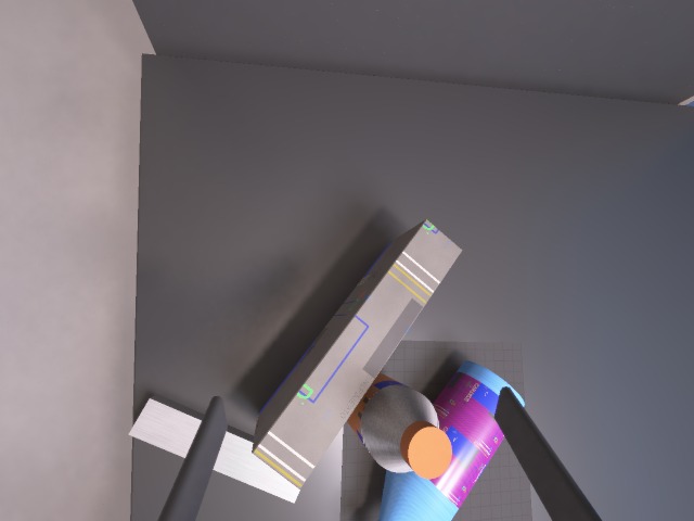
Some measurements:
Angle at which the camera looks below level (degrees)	74°
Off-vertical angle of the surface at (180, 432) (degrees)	90°
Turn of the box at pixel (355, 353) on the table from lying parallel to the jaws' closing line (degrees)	51°
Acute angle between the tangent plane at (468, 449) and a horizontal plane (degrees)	8°
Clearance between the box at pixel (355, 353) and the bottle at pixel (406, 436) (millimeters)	8 mm
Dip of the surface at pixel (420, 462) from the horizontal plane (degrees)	0°
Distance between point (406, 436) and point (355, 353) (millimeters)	68 mm
